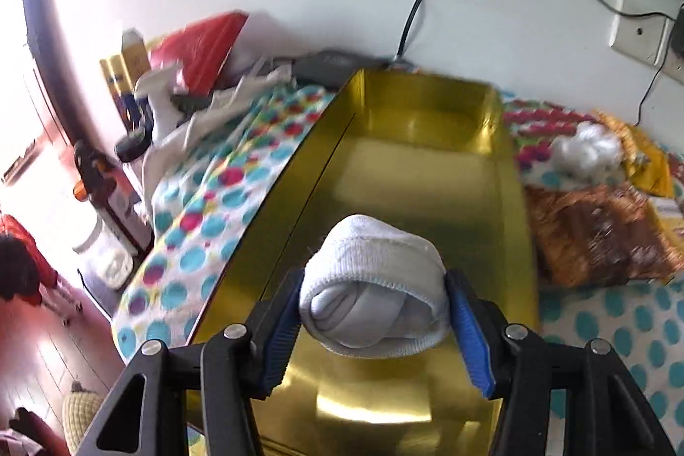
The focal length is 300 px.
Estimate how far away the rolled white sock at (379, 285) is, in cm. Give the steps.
True span ≈ 5.1 cm
Endpoints: (299, 292), (444, 280)
Span in the image = √((444 − 299)² + (292 − 280)²) = 145 px
Distance = focal length × true span / span in the image = 300 × 5.1 / 145 = 10.6 cm
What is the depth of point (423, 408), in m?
0.131
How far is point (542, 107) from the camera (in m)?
0.370
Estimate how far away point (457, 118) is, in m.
0.321
